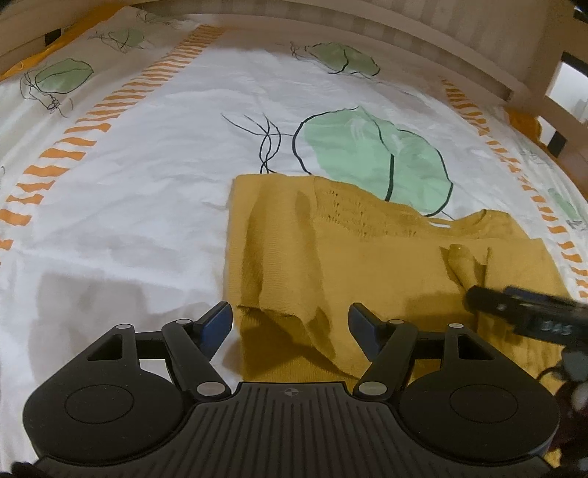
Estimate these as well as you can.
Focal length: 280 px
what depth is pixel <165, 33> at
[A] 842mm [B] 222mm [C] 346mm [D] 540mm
[D] 540mm
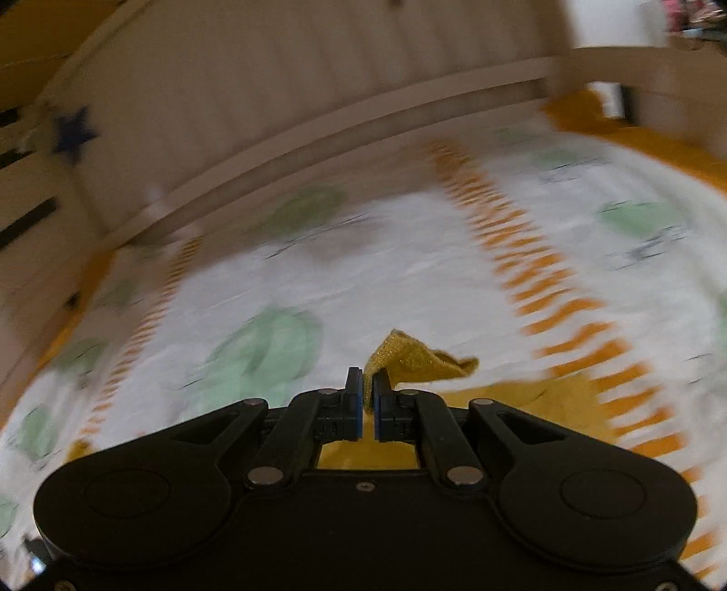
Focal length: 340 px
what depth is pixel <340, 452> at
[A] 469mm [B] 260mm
[B] 260mm
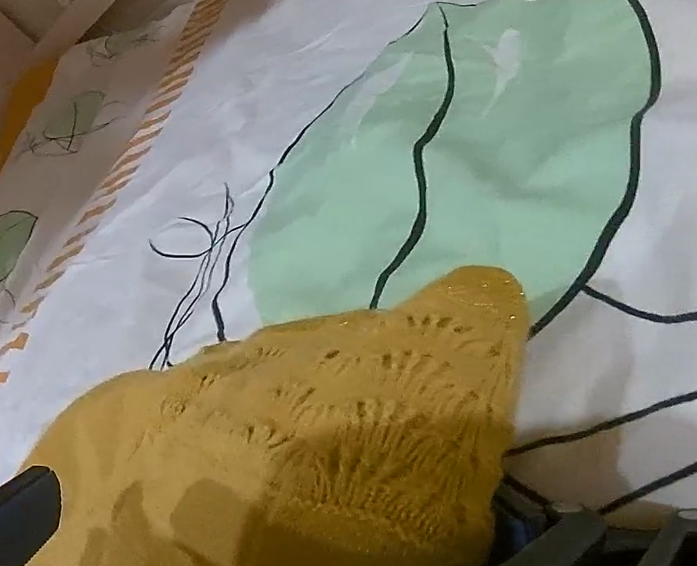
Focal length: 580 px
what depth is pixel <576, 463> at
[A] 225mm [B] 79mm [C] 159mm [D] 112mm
[D] 112mm
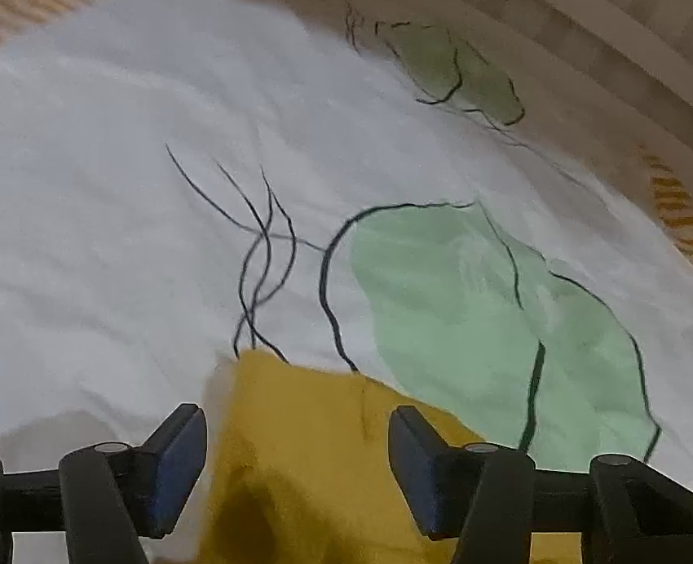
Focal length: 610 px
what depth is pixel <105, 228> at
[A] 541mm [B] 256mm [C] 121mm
[B] 256mm
